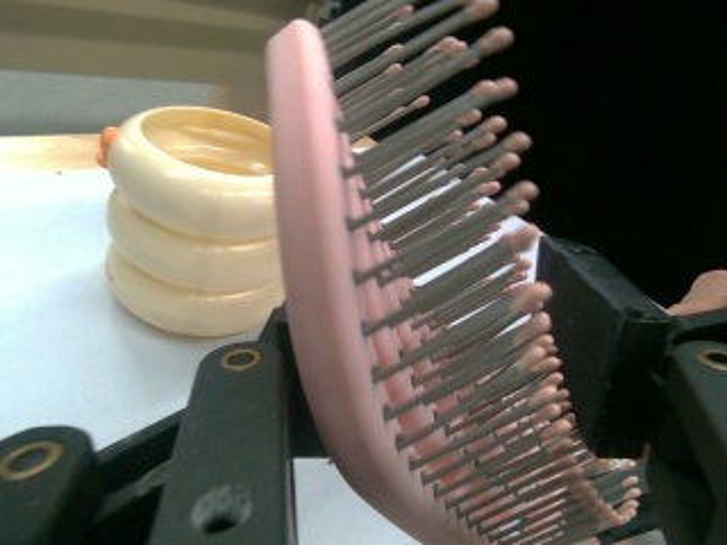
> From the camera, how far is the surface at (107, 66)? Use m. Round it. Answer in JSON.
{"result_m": 1.44}
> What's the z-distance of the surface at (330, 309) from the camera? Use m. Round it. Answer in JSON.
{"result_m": 0.07}
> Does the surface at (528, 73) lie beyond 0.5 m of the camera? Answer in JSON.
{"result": true}
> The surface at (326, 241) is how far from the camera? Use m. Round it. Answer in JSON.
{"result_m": 0.07}
